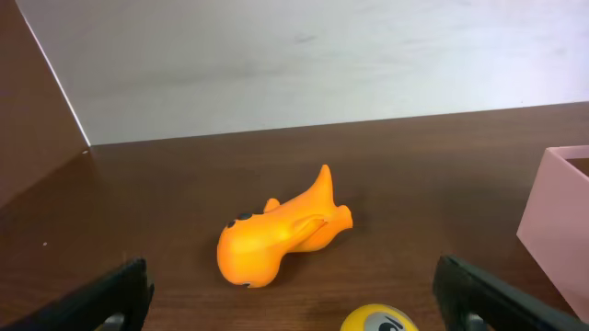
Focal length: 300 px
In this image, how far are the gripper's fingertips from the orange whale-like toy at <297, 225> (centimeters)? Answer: 18.8
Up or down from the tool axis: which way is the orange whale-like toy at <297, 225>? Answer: down
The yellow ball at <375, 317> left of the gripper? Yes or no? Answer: no
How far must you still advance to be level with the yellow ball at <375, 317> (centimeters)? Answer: 6.0
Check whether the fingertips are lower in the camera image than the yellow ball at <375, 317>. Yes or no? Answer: no
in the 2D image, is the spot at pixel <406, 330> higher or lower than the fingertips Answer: lower
